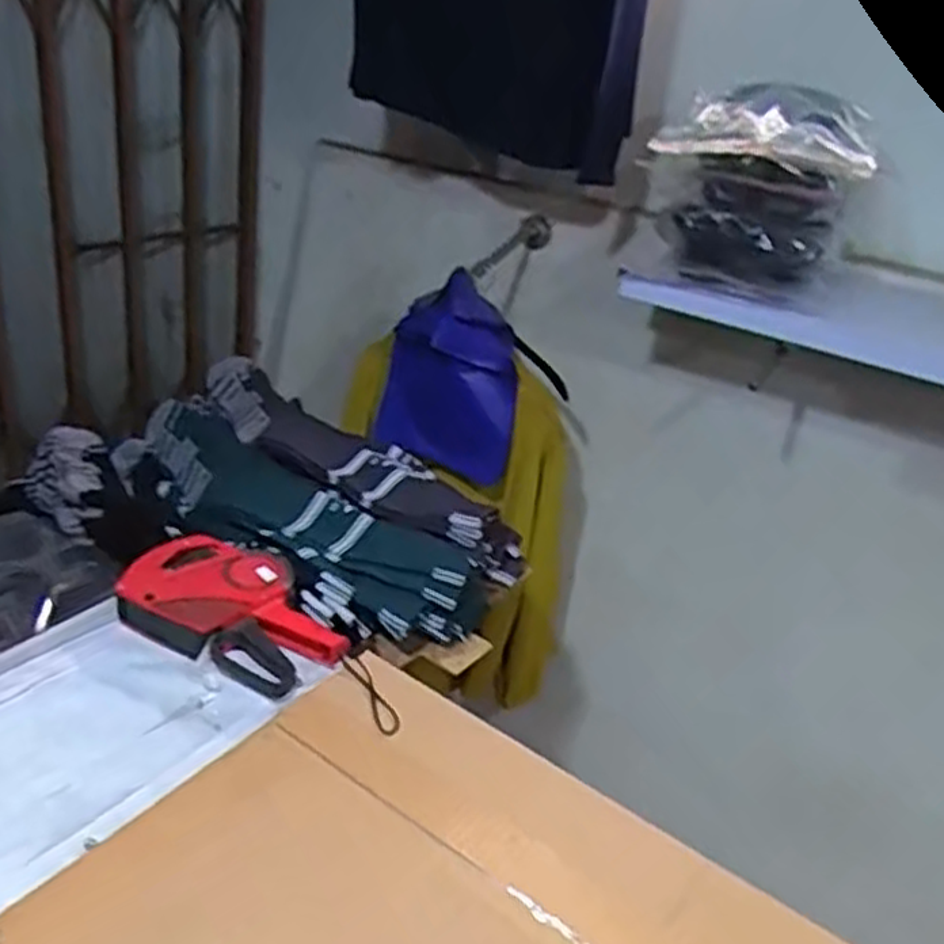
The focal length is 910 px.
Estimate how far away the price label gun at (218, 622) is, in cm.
91.2
